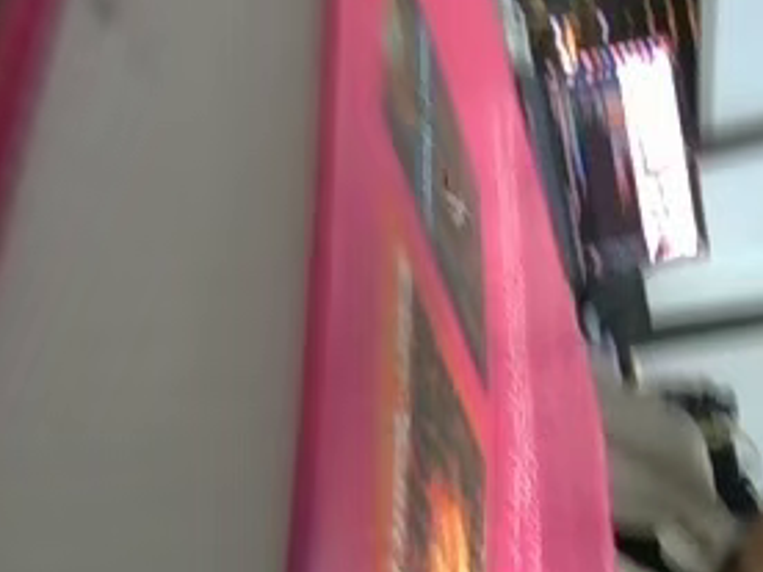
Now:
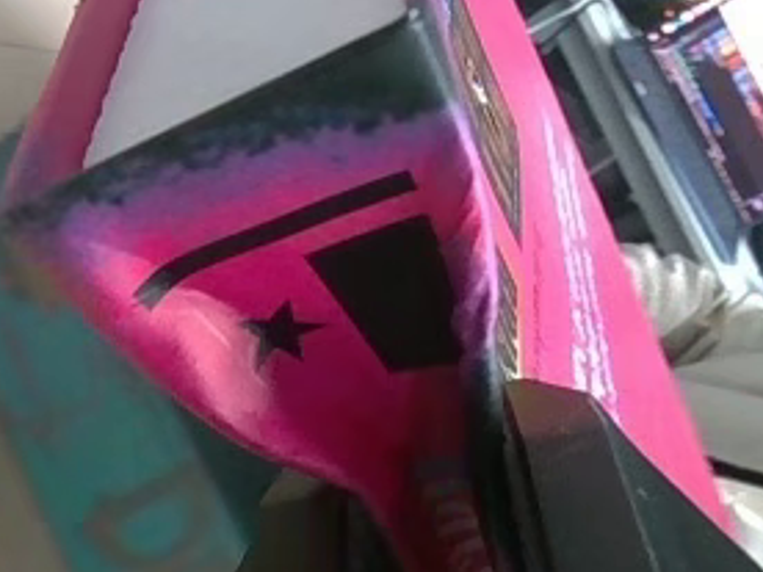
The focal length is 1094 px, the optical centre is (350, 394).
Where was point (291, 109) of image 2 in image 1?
moved
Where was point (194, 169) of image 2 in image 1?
moved
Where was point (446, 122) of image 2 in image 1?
moved
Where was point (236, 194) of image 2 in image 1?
moved
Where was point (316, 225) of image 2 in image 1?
moved
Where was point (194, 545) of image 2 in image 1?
hidden
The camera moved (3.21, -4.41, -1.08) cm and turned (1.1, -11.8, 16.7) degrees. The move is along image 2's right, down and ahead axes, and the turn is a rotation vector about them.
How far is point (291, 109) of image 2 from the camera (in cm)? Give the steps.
In image 1: it moved, so can't triangulate
Estimated depth ~ 6.3 cm
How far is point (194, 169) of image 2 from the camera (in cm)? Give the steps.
In image 1: it moved, so can't triangulate
Estimated depth ~ 6.5 cm
